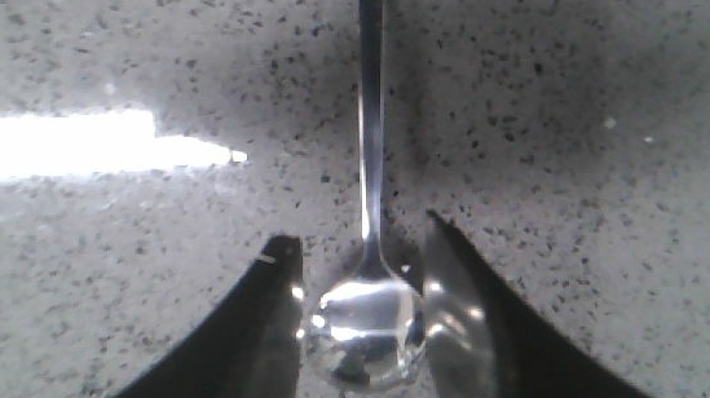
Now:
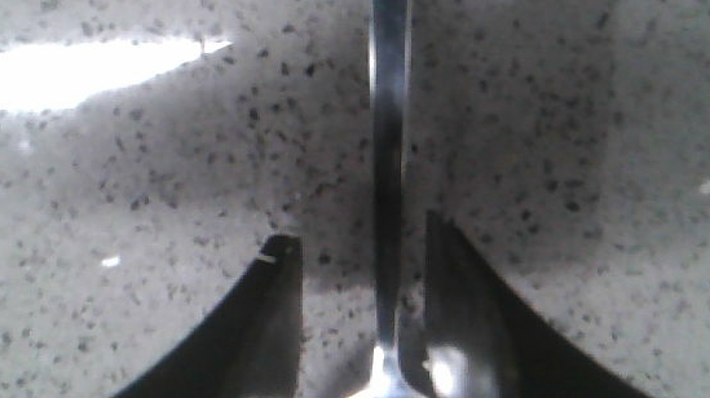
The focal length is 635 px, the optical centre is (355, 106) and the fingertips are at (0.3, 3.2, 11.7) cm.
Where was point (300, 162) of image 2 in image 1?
[308, 101]
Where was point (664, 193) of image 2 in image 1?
[577, 127]
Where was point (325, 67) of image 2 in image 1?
[326, 30]
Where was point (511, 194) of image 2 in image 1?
[463, 127]
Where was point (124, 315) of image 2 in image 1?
[174, 223]
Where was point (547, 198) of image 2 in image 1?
[490, 130]
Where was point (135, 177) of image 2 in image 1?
[187, 111]
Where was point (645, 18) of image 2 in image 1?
out of view
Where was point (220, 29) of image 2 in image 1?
[252, 1]
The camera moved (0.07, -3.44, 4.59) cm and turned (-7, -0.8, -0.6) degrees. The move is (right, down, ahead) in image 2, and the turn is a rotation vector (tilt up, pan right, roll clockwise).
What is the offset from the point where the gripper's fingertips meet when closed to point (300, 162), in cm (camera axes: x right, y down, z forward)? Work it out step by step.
Same point in image 1: (308, 101)
Lens distortion: small
With the camera's turn undone = (308, 101) rotated by (7, 0.8, 0.6) degrees = (317, 23)
Disparity in y = 23 - 162 = -139 px
Pixels from centre = 23 - 106 = -83 px
Depth = (focal length * move down - pixels from centre * move ahead) / disparity = (635 * (-3.44) - (-83) * 4.59) / (-139) = (-2184.4 - (-380.97)) / (-139) = -1803.43 / (-139) = 13.0 cm
Right of the camera = (x - centre x) * depth / focal length = (300 - 355) * 13.0 / 635 = -1.1 cm
Down from the camera = (y - centre y) * depth / focal length = (162 - 106) * 13.0 / 635 = 1.1 cm
From the fingertips = (right, down, depth) - fingertips = (-1.1, 1.1, 13.0) - (0.3, 3.2, 11.7) = (-1.4, -2.1, 1.3) cm
Would the fingertips close on that exact spot? no
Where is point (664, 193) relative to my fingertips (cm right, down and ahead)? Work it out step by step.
Same point in image 1: (577, 127)
Lens distortion: small
With the camera's turn undone = (577, 127) rotated by (7, 0.8, 0.6) degrees = (588, 52)
Disparity in y = 52 - 193 = -141 px
Pixels from centre = 52 - 106 = -54 px
Depth = (focal length * move down - pixels from centre * move ahead) / disparity = (635 * (-3.44) - (-54) * 4.59) / (-141) = (-2184.4 - (-247.86)) / (-141) = -1936.54 / (-141) = 13.7 cm
Right of the camera = (x - centre x) * depth / focal length = (664 - 355) * 13.7 / 635 = 6.7 cm
Down from the camera = (y - centre y) * depth / focal length = (193 - 106) * 13.7 / 635 = 1.9 cm
From the fingertips = (right, down, depth) - fingertips = (6.7, 1.9, 13.7) - (0.3, 3.2, 11.7) = (6.4, -1.3, 2.0) cm
Would the fingertips close on that exact spot? no
